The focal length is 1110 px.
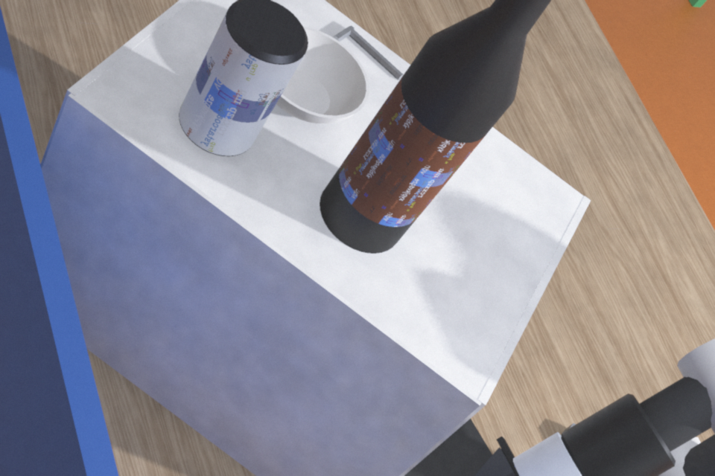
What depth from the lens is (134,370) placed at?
1.063 metres

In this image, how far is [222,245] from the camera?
0.896 meters

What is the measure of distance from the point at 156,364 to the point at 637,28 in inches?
112.16

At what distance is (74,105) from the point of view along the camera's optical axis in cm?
87.4

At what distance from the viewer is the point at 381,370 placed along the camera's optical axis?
901 millimetres

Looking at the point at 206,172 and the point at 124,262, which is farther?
the point at 124,262

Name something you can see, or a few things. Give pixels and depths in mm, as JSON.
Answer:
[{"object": "hex key", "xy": [369, 50], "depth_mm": 1051}]

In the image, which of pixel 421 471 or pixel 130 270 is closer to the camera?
pixel 130 270

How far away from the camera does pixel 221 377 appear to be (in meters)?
1.006

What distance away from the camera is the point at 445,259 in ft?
3.105

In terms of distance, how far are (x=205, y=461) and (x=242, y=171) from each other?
0.319 m

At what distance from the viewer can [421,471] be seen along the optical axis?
1.165 metres

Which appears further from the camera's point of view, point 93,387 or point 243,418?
point 243,418

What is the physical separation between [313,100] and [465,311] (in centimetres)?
23.1

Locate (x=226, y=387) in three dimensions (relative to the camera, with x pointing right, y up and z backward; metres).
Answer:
(-0.119, -0.137, -1.012)

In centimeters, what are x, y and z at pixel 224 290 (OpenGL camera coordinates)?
(-11.1, -4.4, -92.9)

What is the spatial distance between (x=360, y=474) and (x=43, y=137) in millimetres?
509

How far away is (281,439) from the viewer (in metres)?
1.023
